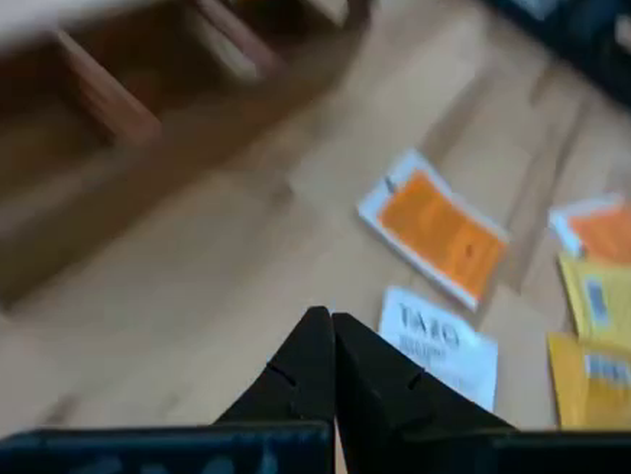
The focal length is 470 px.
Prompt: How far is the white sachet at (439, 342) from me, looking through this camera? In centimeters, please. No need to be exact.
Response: 24 centimetres.

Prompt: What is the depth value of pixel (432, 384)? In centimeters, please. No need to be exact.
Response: 7 centimetres.

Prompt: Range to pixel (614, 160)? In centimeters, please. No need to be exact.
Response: 39 centimetres.

